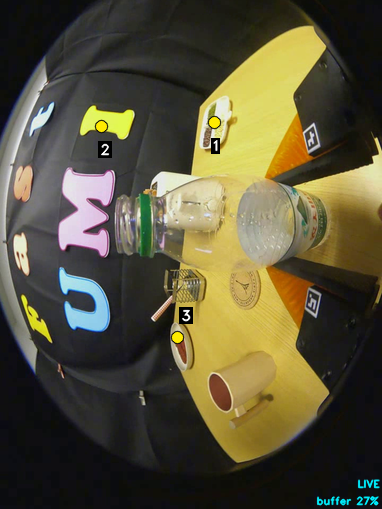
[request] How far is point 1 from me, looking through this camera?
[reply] Approx. 35.4 centimetres.
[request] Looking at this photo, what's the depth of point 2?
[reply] Approx. 47.8 centimetres.
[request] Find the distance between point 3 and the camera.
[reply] Approx. 66.7 centimetres.
